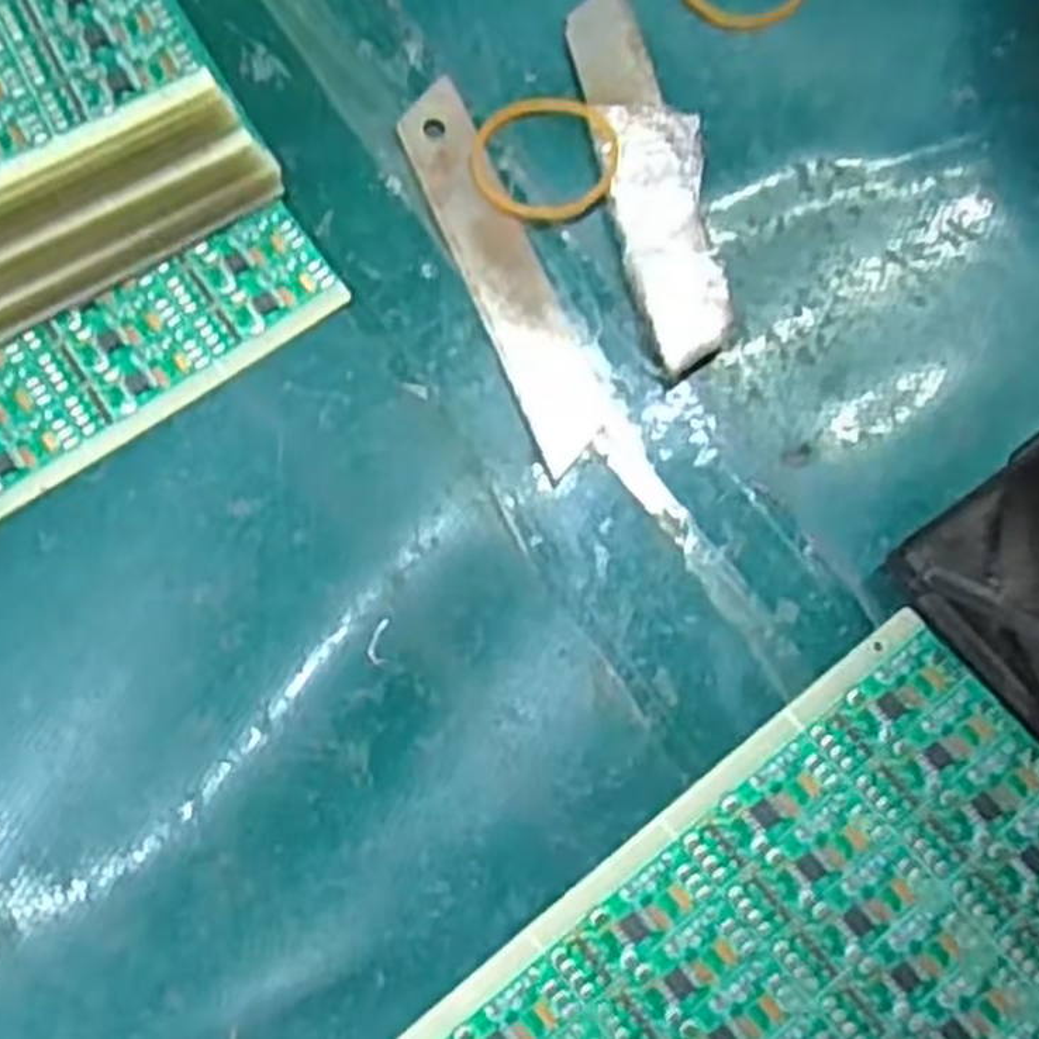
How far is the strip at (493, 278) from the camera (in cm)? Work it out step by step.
Edges: (426, 93), (586, 450)
Physical size ≈ 8.6 cm
Size in pixels = √((586 − 426)² + (450 − 93)²) = 391 px
Focal length ≈ 1110 px
Depth = focal length × physical size / size in pixels = 1110 × 8.6 / 391 = 24.4 cm
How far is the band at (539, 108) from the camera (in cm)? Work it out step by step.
Edges: (470, 160), (618, 160)
Physical size ≈ 3.4 cm
Size in pixels = 618 − 470 = 148 px
Depth = focal length × physical size / size in pixels = 1110 × 3.4 / 148 = 25.5 cm
